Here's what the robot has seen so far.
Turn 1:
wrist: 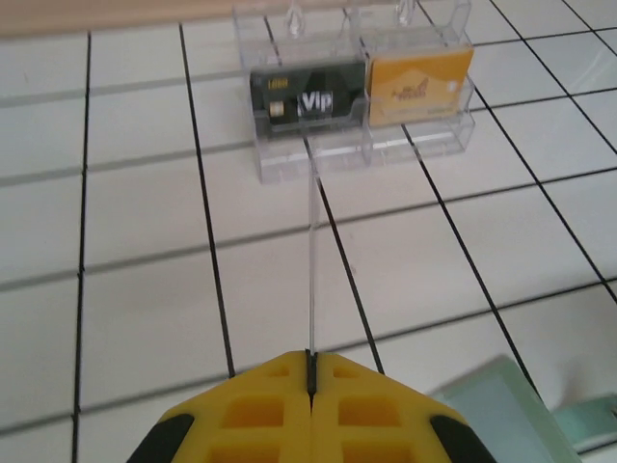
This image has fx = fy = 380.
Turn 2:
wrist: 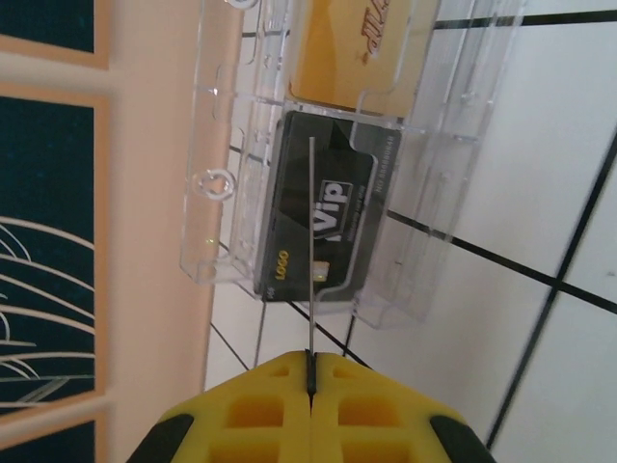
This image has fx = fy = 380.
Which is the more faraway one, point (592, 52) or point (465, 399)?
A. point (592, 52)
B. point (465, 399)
B
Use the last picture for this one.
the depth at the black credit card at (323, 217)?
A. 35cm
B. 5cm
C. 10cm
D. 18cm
D
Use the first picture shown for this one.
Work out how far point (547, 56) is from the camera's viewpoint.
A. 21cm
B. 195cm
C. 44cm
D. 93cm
C
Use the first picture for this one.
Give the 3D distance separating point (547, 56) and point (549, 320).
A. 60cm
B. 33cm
B
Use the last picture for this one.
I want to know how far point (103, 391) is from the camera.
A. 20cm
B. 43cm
B
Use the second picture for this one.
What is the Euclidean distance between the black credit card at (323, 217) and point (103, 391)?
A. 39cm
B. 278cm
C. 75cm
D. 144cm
A
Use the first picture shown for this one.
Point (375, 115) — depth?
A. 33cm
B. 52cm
A
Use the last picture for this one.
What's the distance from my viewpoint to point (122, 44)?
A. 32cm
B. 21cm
A
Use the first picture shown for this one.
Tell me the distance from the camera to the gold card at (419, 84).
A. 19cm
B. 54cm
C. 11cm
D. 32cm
D
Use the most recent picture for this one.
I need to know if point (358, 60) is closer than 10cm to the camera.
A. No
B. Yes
A
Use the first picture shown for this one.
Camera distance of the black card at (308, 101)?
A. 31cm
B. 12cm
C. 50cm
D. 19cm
A
